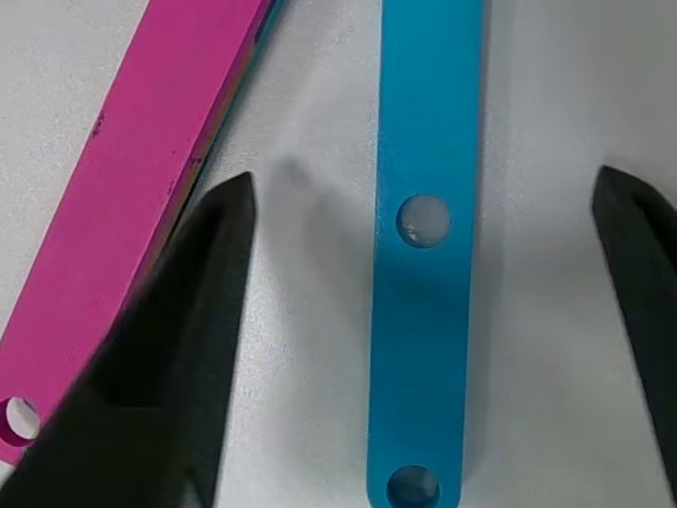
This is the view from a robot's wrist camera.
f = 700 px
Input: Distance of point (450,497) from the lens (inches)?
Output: Roughly 5.2 in.
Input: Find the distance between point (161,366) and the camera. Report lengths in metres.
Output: 0.096 m, roughly.
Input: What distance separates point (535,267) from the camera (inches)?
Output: Approximately 5.2 in.
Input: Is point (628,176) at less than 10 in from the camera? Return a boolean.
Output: True
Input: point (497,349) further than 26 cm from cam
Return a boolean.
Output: False
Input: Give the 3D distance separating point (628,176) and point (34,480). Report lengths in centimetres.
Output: approx 10.5 cm
